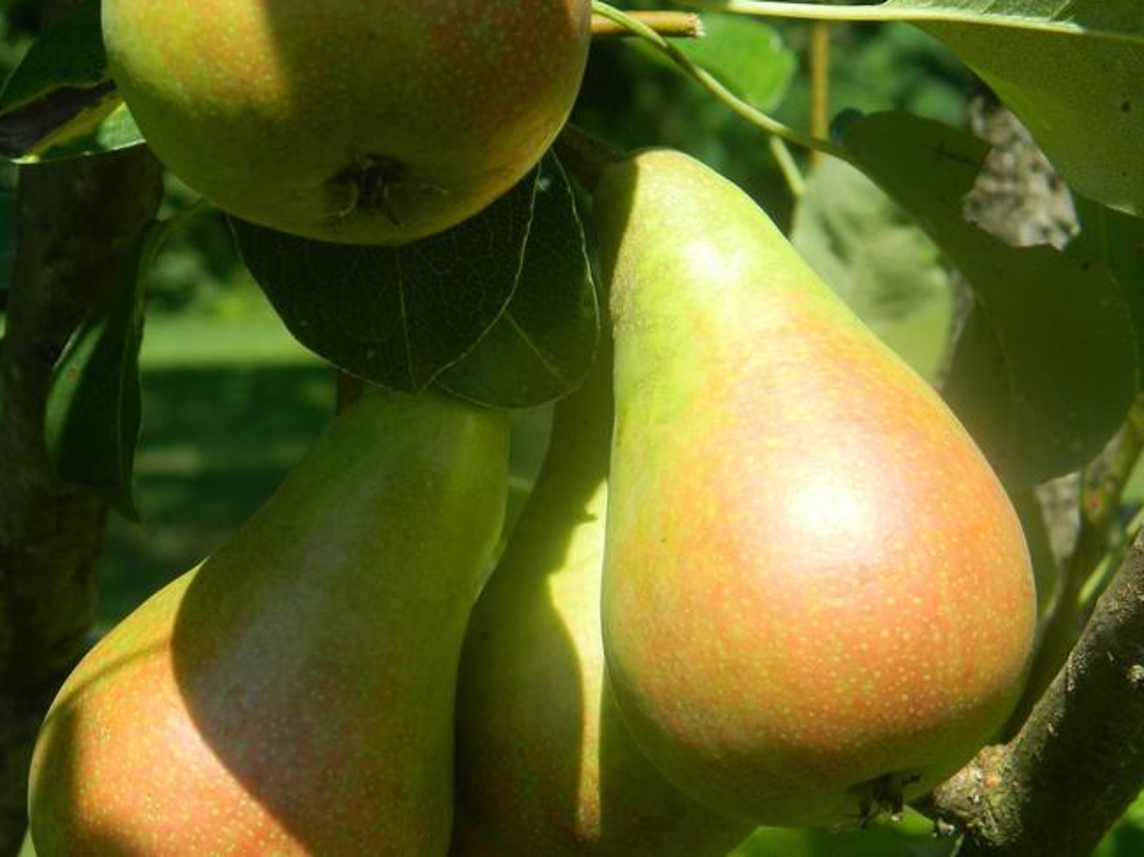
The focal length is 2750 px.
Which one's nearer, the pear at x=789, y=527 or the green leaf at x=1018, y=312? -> the pear
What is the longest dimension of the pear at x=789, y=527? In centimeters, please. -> roughly 9.5 cm
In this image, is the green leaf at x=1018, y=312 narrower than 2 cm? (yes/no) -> no
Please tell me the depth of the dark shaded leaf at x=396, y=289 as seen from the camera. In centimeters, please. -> roughly 41.2 cm
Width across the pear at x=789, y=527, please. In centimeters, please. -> roughly 5.5 cm
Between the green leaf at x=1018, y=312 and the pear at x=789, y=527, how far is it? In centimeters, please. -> roughly 10.3 cm
